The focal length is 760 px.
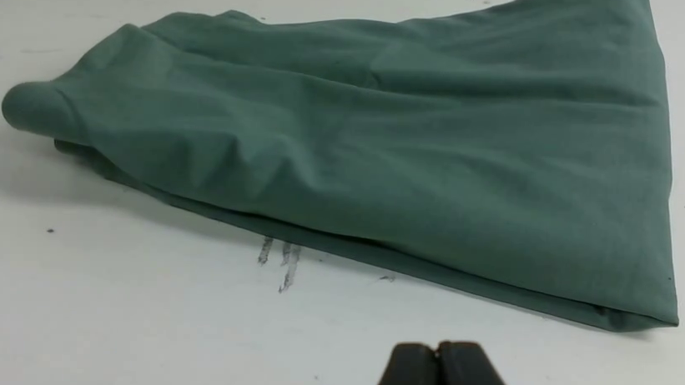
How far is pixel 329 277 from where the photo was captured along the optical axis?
0.358 metres

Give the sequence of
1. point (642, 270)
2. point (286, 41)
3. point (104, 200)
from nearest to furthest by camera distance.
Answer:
1. point (642, 270)
2. point (104, 200)
3. point (286, 41)

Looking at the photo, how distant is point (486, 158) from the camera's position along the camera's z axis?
1.228 feet

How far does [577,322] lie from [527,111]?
5.08 inches

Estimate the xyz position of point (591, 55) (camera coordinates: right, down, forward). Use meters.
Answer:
(0.142, -0.079, 0.423)

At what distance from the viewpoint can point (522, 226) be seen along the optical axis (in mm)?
337

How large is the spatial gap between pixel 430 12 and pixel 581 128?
28.1 cm

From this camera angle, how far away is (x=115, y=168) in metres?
0.414

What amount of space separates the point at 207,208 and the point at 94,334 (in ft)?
0.291

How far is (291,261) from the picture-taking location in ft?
1.200

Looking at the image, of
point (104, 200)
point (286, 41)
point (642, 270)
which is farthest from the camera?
point (286, 41)

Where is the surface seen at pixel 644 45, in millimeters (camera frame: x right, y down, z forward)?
(174, -85, 424)

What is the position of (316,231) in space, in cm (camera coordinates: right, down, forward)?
(-1.3, 1.9, 37.6)

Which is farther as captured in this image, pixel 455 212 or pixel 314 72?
pixel 314 72

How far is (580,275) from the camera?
12.77 inches

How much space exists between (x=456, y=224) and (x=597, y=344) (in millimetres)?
81

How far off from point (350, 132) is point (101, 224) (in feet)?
0.443

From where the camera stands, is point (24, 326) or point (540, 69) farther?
point (540, 69)

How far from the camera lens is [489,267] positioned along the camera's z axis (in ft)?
1.108

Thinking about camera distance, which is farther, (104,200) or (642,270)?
(104,200)

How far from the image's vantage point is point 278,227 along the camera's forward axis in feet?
1.237

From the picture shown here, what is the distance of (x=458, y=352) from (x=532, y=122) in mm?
308

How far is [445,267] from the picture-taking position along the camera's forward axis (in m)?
0.357
